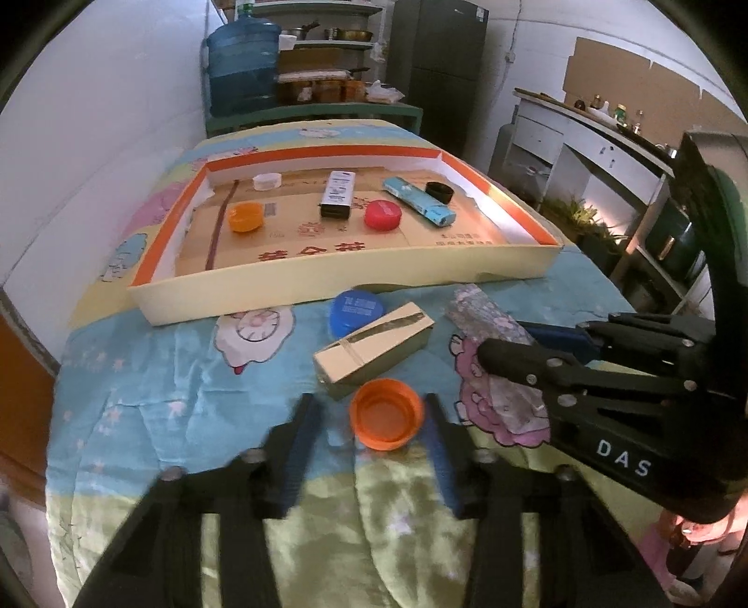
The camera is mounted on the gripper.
In the real world, how wide is the orange cap? Report lengths in m.
Answer: 0.031
i need the depth for the orange cap
Report lengths in m.
Answer: 0.123
